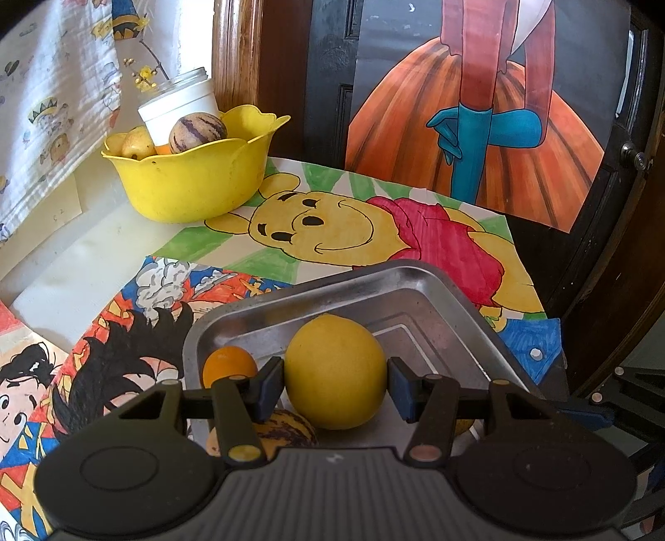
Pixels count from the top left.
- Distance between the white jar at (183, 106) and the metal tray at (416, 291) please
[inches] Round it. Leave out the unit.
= 11
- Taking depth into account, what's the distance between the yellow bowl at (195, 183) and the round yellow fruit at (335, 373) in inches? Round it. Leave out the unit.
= 9
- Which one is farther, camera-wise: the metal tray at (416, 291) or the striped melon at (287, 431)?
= metal tray
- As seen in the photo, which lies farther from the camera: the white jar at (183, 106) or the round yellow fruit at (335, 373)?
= white jar
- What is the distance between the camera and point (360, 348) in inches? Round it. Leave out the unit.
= 6
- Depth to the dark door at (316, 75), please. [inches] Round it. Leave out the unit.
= 21
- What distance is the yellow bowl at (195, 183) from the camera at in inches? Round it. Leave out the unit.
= 10
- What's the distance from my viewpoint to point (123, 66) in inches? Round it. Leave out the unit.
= 9
